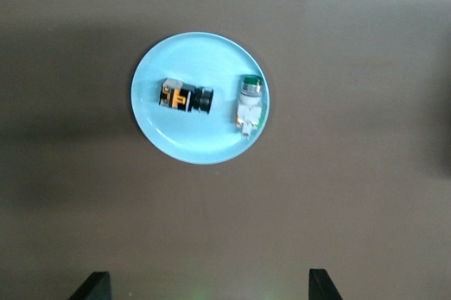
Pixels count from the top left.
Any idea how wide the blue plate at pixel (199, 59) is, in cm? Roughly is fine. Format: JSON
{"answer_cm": 19}
